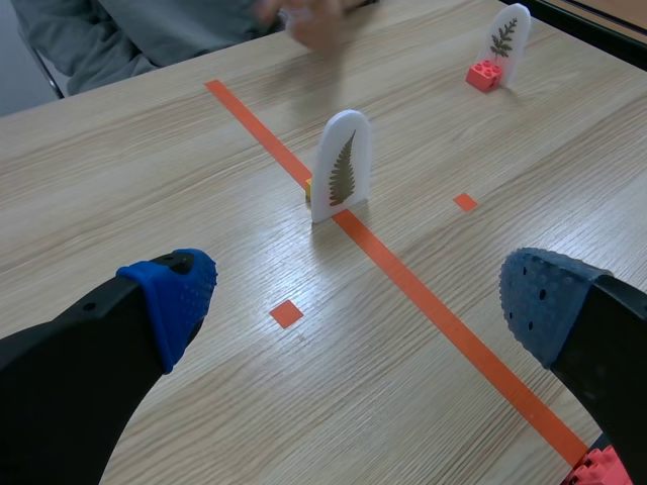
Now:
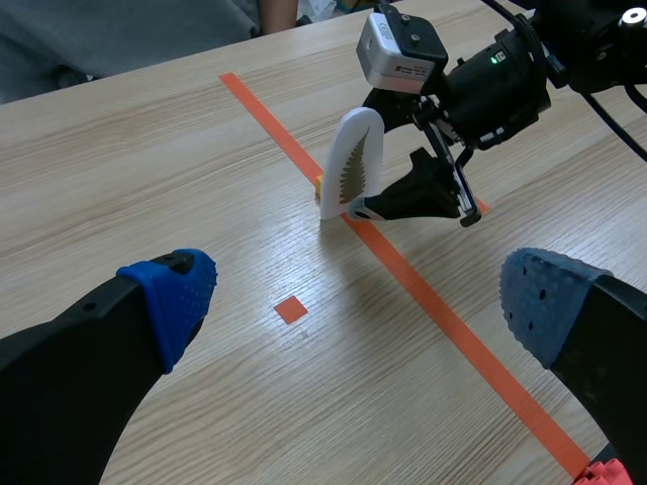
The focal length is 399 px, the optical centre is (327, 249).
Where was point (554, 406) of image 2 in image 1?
[550, 396]
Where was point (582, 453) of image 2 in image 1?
[580, 441]
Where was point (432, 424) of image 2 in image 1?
[431, 421]
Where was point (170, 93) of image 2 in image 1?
[156, 103]
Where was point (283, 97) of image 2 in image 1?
[269, 102]
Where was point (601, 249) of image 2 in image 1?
[590, 238]
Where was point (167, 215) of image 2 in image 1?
[158, 225]
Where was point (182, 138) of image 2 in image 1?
[170, 148]
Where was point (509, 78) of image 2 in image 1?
moved
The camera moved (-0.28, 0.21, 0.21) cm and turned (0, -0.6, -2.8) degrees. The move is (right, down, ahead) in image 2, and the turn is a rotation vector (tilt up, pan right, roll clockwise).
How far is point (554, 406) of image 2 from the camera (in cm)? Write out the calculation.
In image 1: (550, 396)
Lens distortion: small
Corrected for the turn = (550, 396) rotated by (0, 0.6, 2.8) degrees = (548, 408)
Parallax in x = 548 - 554 = -6 px, too small to triangulate
Estimated depth ≈ 28.4 cm
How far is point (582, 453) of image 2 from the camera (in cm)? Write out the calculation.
In image 1: (580, 441)
Lens distortion: small
Corrected for the turn = (580, 441) rotated by (0, 0.6, 2.8) degrees = (576, 455)
Parallax in x = 576 - 582 = -6 px, too small to triangulate
Estimated depth ≈ 26.8 cm
